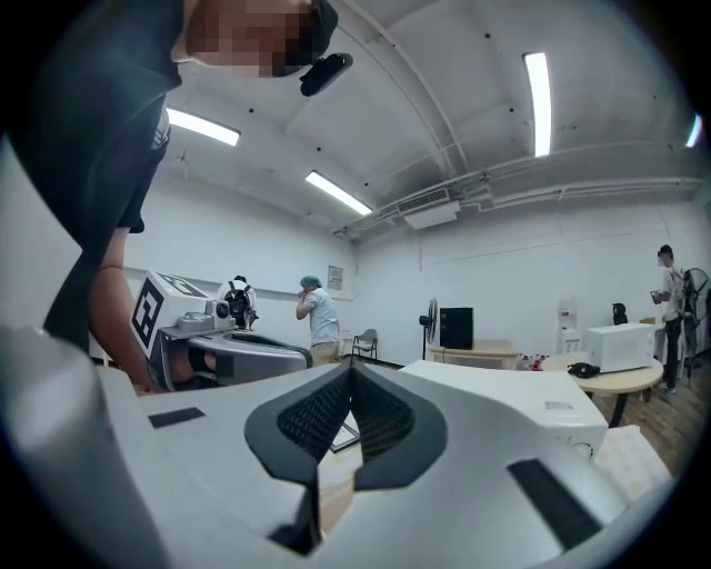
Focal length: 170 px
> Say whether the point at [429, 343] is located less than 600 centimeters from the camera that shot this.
Yes
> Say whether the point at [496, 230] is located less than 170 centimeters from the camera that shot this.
No
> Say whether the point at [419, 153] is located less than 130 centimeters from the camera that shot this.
No
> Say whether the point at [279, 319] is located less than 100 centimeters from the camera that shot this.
No
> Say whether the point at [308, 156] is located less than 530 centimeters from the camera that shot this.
Yes
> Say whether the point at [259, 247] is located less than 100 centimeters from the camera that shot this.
No
